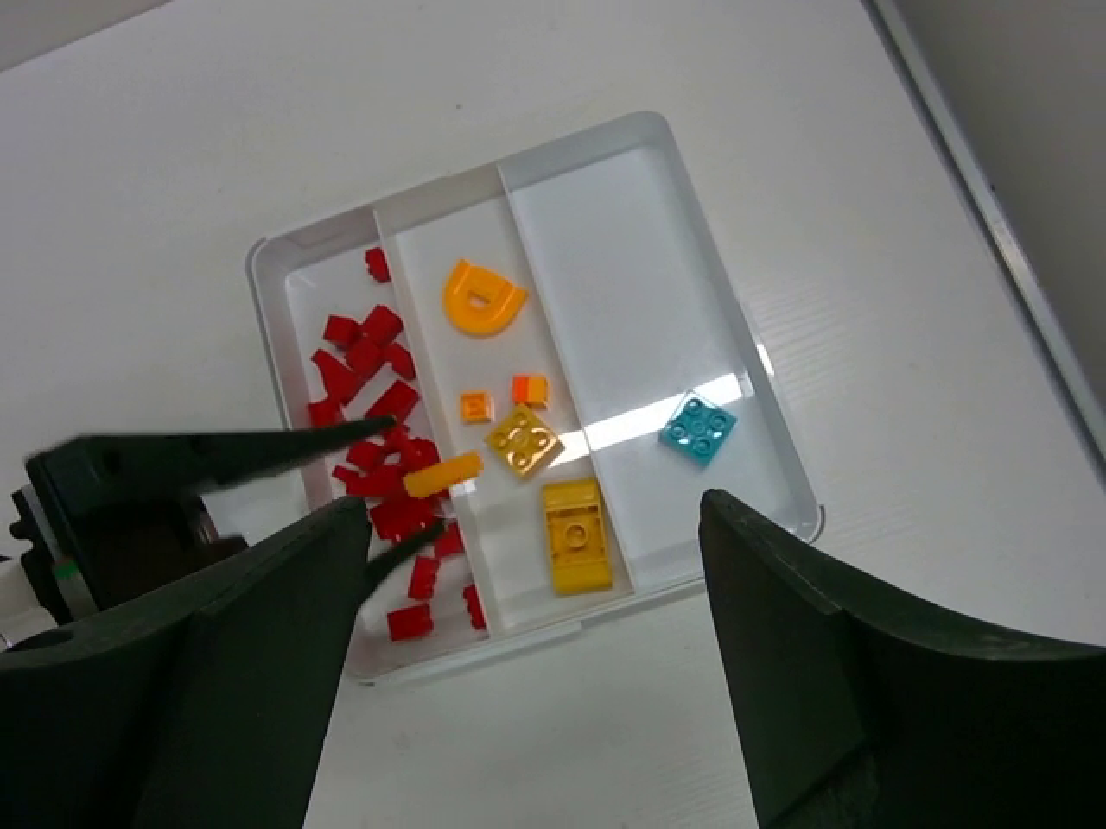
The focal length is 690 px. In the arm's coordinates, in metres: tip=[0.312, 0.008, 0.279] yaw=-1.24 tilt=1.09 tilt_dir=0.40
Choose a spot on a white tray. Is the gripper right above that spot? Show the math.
White tray: pixel (762, 372)
Going straight down, the gripper lands at: (605, 541)
Gap right in the image ≈ 0.088 m
Gap up in the image ≈ 0.088 m
Image right, in the arm's axes = (cos(yaw), sin(yaw)) = (cos(-1.24), sin(-1.24)) = (0.325, -0.946)
Image up, in the arm's axes = (-sin(yaw), cos(yaw)) = (0.946, 0.325)
Move = gap right · image right + gap up · image up = 0.088 · (0.325, -0.946) + 0.088 · (0.946, 0.325) = (0.112, -0.055) m
Goal = tip + move = (0.312, 0.008) + (0.112, -0.055) = (0.424, -0.047) m
Distance to move = √(0.112² + (-0.055)²) = 0.125 m
Lined up (within 0.02 m)? 0.125 ≥ 0.02, so no
